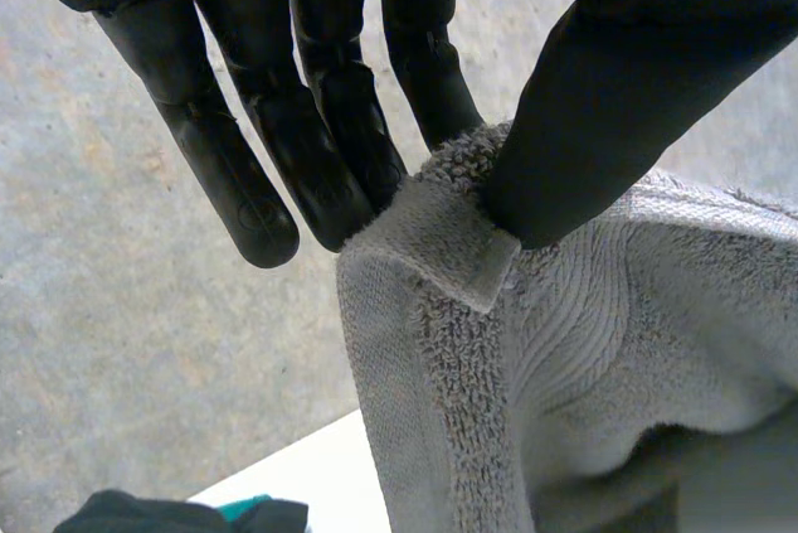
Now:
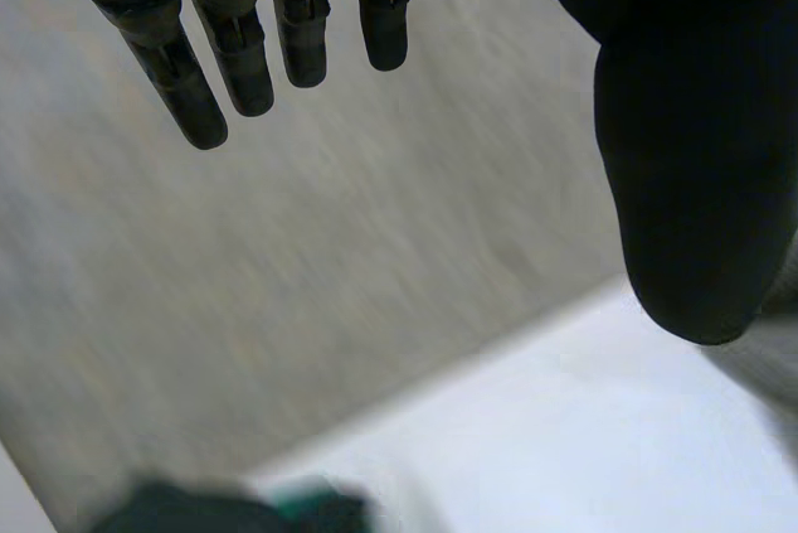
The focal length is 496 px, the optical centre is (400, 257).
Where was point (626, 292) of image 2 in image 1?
hidden
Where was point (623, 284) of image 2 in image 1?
hidden
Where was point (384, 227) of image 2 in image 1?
[323, 265]
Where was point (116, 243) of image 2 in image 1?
[77, 275]
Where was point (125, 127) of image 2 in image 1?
[90, 170]
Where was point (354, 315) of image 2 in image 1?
[294, 341]
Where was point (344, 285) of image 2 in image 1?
[286, 315]
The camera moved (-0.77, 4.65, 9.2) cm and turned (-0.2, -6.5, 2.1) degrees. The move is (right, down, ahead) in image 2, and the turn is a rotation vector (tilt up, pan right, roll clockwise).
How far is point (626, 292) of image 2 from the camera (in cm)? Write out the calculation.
Same point in image 1: hidden, so can't triangulate
Depth ≈ 64.3 cm
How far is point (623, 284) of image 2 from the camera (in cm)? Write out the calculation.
Same point in image 1: hidden, so can't triangulate
Depth ≈ 66.6 cm
